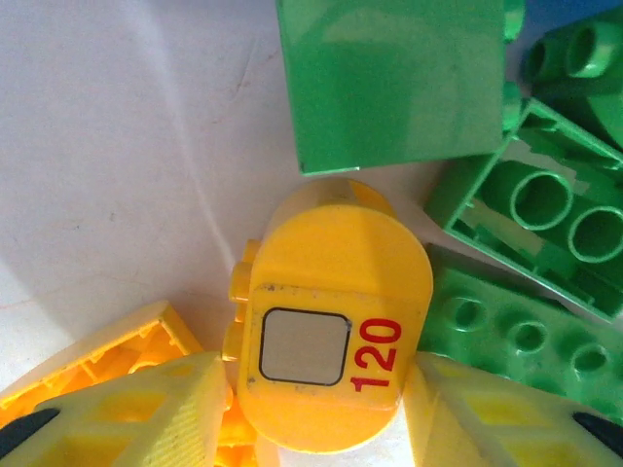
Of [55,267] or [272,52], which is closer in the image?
[272,52]

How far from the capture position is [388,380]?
0.089 metres

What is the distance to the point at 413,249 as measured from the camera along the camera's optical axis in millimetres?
81

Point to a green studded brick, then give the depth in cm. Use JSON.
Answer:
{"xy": [516, 336], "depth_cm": 9.6}

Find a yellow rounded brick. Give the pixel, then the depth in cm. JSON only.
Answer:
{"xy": [331, 293], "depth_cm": 8.4}

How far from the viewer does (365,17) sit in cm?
6.5

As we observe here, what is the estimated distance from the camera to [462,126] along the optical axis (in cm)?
6.9

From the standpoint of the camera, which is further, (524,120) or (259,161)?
(259,161)

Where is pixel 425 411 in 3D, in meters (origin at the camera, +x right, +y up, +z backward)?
(0.024, -0.037, -0.078)

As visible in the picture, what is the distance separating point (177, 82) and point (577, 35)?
8.9 centimetres

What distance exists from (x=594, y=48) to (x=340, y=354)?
0.257 feet

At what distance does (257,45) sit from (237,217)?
4.5 centimetres

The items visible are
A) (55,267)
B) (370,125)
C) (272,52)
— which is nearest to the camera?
(370,125)

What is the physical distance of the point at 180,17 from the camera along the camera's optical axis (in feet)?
0.308

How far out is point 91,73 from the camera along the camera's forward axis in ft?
0.323

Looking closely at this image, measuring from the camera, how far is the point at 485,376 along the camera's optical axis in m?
0.077

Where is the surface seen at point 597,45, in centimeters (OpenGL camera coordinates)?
(5.2, 3.4, -6.8)

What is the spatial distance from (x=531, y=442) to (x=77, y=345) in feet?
0.400

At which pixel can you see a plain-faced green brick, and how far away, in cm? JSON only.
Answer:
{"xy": [389, 79], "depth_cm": 6.7}

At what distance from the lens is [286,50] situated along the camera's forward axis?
0.067 m
